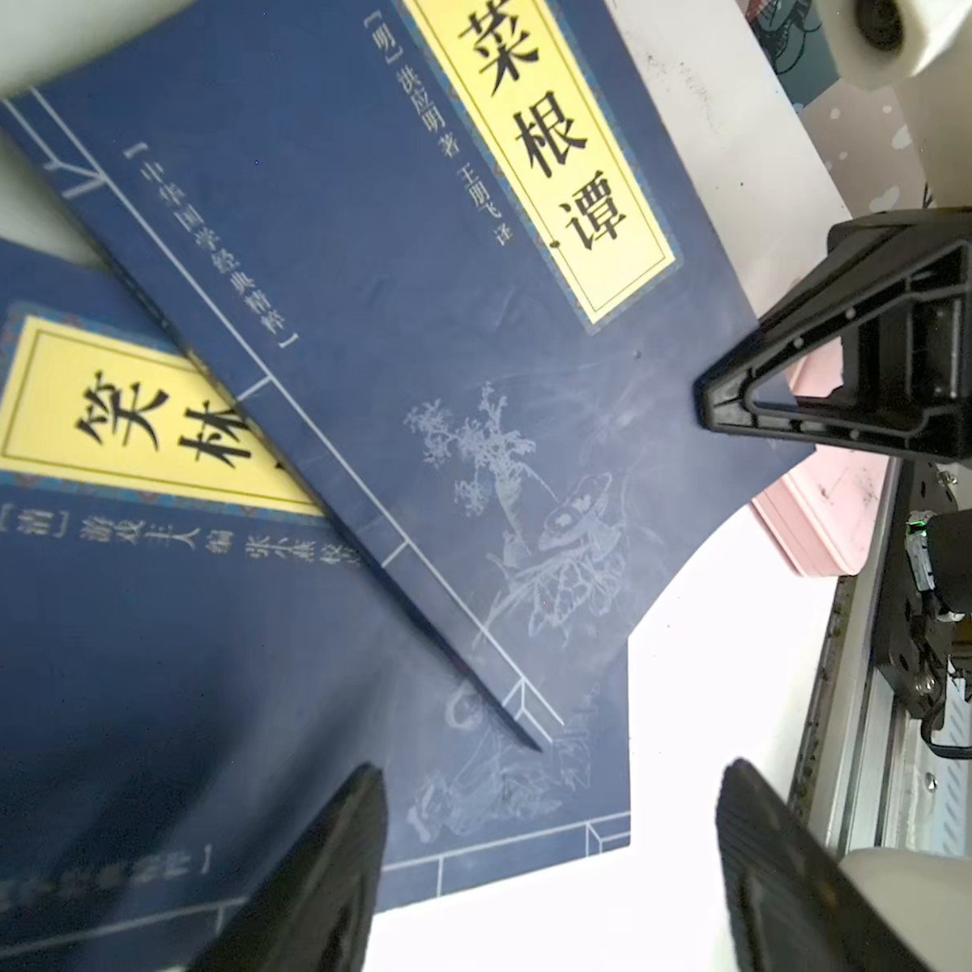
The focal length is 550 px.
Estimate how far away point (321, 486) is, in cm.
13.3
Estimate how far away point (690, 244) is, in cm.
16.7
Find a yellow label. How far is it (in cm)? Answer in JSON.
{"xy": [497, 42], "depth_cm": 14.1}
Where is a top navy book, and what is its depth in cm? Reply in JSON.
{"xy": [389, 200], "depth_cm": 13.8}
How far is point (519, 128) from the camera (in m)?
0.146
